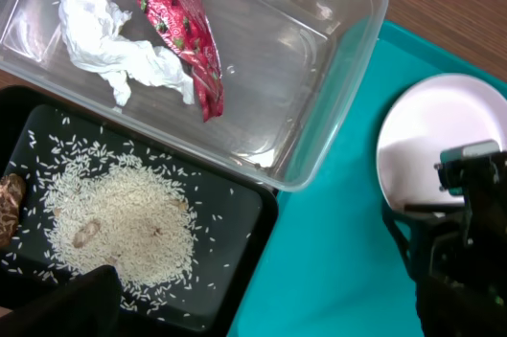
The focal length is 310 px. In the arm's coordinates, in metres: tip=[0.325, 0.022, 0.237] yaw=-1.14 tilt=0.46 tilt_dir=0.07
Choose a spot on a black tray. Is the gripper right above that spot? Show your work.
Black tray: at (21, 111)
Going straight down, the gripper lands at: (231, 197)
Offset right in the picture ~ -0.199 m
Offset up in the picture ~ 0.084 m
Picture right, in the arm's axes = (cos(yaw), sin(yaw)) = (cos(-1.14), sin(-1.14)) = (0.418, -0.909)
Picture up, in the arm's axes = (-sin(yaw), cos(yaw)) = (0.909, 0.418)
Move = offset right * picture right + offset up * picture up = -0.199 * (0.418, -0.909) + 0.084 * (0.909, 0.418) = (-0.007, 0.216) m
Target = tip + move = (0.325, 0.022) + (-0.007, 0.216) = (0.318, 0.238) m
Distance to move = sqrt((-0.007)**2 + 0.216**2) = 0.216 m
Lined up (within 0.02 m)? 0.216 >= 0.02, so no
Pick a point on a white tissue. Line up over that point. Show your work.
White tissue: at (112, 56)
Going straight down, the gripper lands at: (231, 197)
Offset right in the picture ~ -0.107 m
Offset up in the picture ~ 0.128 m
Picture right, in the arm's axes = (cos(yaw), sin(yaw)) = (cos(-1.14), sin(-1.14)) = (0.418, -0.909)
Picture up, in the arm's axes = (-sin(yaw), cos(yaw)) = (0.909, 0.418)
Move = offset right * picture right + offset up * picture up = -0.107 * (0.418, -0.909) + 0.128 * (0.909, 0.418) = (0.072, 0.151) m
Target = tip + move = (0.325, 0.022) + (0.072, 0.151) = (0.397, 0.173) m
Distance to move = sqrt(0.072**2 + 0.151**2) = 0.167 m
Lined up to begin with (within 0.02 m)? 0.167 >= 0.02, so no
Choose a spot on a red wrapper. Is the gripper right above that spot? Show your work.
Red wrapper: at (176, 15)
Going straight down, the gripper lands at: (231, 197)
Offset right in the picture ~ -0.053 m
Offset up in the picture ~ 0.171 m
Picture right, in the arm's axes = (cos(yaw), sin(yaw)) = (cos(-1.14), sin(-1.14)) = (0.418, -0.909)
Picture up, in the arm's axes = (-sin(yaw), cos(yaw)) = (0.909, 0.418)
Move = offset right * picture right + offset up * picture up = -0.053 * (0.418, -0.909) + 0.171 * (0.909, 0.418) = (0.133, 0.120) m
Target = tip + move = (0.325, 0.022) + (0.133, 0.120) = (0.458, 0.142) m
Distance to move = sqrt(0.133**2 + 0.120**2) = 0.179 m
Lined up (within 0.02 m)? 0.179 >= 0.02, so no
